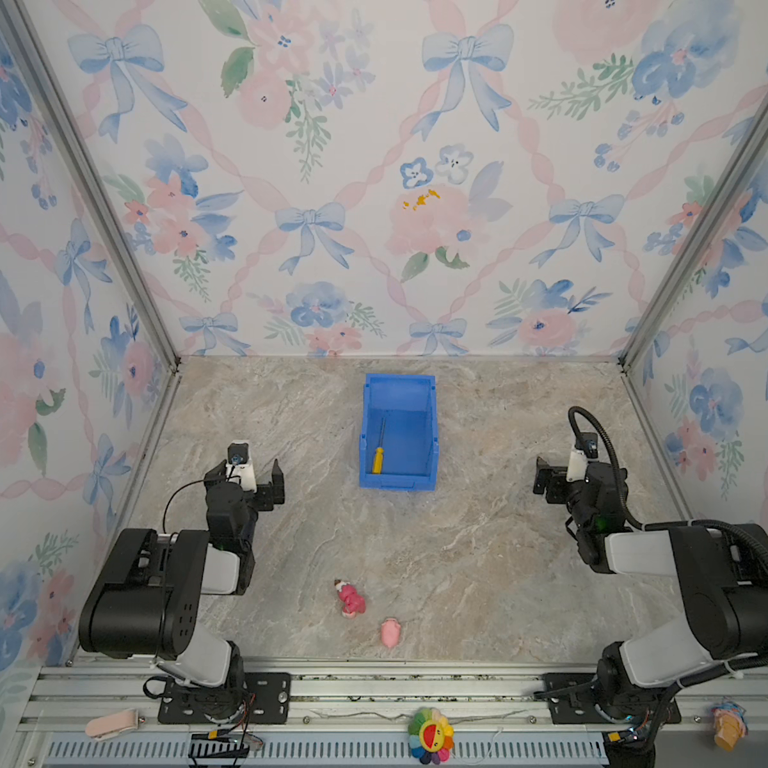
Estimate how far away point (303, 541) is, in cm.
92.6
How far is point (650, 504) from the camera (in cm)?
97.2
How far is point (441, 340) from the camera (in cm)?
122.6
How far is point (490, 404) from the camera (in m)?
1.134
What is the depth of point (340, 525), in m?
0.945
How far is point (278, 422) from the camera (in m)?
1.103
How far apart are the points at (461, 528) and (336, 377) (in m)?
0.482
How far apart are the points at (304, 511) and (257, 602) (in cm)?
19.0
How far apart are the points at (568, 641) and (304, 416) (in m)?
0.692
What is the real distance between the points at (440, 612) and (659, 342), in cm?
82.7
